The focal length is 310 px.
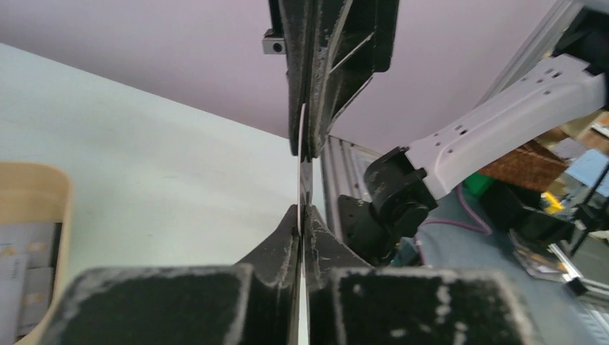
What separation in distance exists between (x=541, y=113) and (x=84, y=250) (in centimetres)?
48.6

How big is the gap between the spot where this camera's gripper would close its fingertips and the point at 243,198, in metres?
0.307

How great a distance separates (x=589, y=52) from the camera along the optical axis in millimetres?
316

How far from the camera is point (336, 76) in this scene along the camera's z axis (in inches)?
6.21

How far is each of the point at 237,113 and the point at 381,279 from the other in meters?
0.664

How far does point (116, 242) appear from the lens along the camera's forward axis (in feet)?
1.044

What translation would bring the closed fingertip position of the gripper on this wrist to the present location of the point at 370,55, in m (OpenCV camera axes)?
(0.037, -0.083, 0.021)

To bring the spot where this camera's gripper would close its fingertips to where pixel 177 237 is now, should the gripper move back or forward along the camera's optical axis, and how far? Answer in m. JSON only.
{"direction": "forward", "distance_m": 0.202}

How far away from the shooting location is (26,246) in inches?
10.37

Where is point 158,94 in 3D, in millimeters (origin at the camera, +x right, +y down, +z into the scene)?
(-301, -161, 626)

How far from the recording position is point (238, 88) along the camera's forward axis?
630mm

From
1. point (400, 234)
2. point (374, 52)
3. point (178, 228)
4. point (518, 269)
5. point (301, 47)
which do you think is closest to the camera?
point (301, 47)

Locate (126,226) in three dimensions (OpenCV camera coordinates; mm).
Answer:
(-198, 58, 337)

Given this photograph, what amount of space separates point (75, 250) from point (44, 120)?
0.734 feet

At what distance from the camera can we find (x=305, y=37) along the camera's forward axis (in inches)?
4.92

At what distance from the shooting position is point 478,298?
0.031 metres

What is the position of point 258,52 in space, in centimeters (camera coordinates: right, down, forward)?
(-9.1, -23.1, 59.0)

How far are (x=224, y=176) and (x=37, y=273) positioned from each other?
0.247m

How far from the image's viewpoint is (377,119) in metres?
0.689

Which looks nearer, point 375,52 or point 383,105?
point 375,52

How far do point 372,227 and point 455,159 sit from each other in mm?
133

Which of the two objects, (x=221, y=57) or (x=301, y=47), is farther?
(x=221, y=57)

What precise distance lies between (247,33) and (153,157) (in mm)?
292

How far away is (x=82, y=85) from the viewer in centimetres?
50.2

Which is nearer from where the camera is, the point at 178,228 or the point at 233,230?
the point at 178,228

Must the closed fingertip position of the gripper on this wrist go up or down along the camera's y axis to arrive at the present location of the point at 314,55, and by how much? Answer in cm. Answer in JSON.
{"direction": "up", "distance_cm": 6.5}

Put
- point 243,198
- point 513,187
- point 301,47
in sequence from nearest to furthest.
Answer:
point 301,47 → point 243,198 → point 513,187
